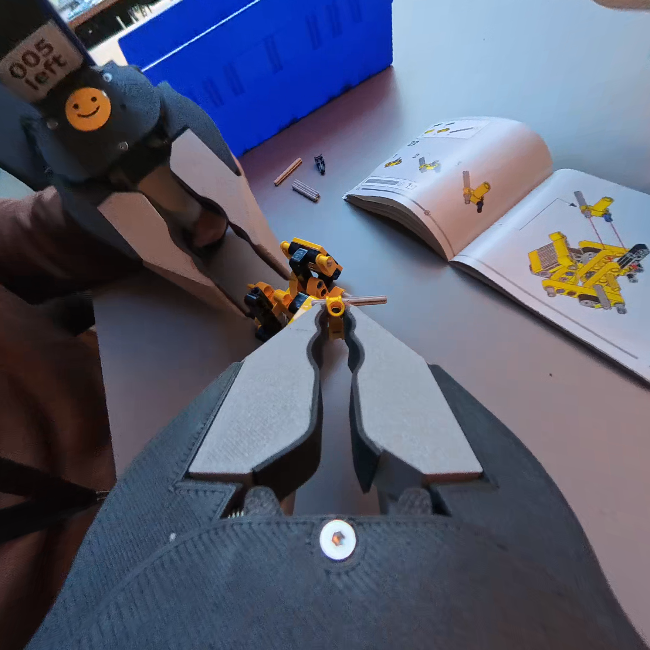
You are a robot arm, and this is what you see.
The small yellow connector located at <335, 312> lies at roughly 135 millimetres from the camera.
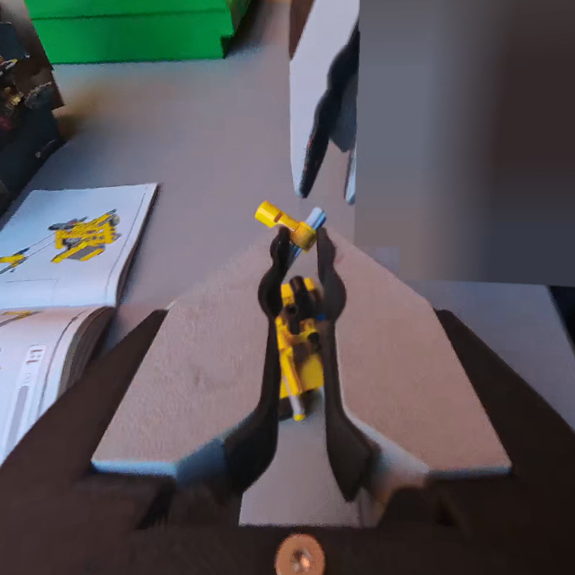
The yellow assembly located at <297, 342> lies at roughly 208 millimetres from the camera.
